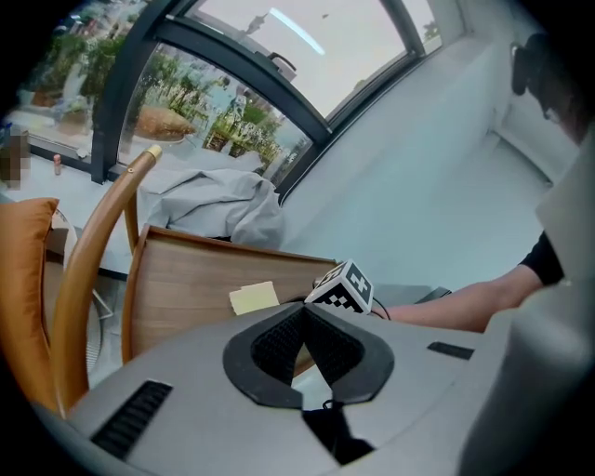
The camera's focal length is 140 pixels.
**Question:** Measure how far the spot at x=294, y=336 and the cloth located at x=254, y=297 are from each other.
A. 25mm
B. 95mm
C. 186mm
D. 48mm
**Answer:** C

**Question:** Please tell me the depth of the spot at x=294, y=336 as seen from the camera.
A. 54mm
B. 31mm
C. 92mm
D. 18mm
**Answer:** C

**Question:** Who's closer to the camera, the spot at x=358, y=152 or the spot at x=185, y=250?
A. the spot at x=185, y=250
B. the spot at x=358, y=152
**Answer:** A

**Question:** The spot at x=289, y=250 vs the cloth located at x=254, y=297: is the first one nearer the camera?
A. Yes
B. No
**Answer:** B

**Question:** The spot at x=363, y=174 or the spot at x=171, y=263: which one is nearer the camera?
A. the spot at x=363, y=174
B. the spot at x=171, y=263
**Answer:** B

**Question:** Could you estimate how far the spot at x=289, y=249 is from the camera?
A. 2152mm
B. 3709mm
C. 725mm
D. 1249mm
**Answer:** C

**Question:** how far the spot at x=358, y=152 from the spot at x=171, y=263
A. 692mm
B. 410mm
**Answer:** A

